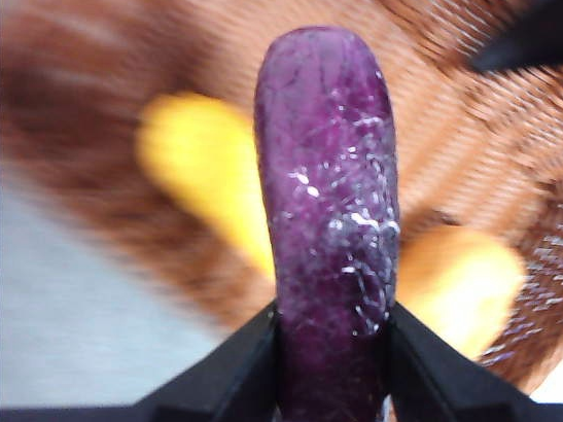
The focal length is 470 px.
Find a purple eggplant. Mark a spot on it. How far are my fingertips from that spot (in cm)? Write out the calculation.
Where the fingertips would meet: at (332, 314), depth ≈ 13.3 cm
Purple eggplant: at (323, 124), depth ≈ 8.8 cm
Ahead = object depth − fingertip depth = 8.8 − 13.3 = -4.5 cm
Right of the fingertips ≈ -0.2 cm
Down from the fingertips ≈ -4.5 cm
Distance = √(ahead² + right² + down²) = √((-4.5)² + (-0.2)² + (-4.5)²) = 6.4 cm
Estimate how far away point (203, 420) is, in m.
0.073
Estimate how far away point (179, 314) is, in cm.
30.6
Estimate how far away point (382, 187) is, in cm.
9.3
